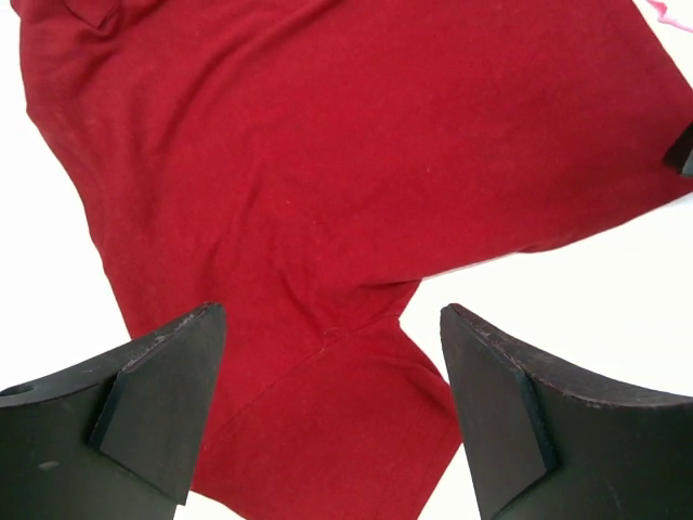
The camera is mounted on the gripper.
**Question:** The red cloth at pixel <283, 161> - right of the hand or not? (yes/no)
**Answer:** No

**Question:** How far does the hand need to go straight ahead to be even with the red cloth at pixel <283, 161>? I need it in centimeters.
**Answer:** About 22.8 cm

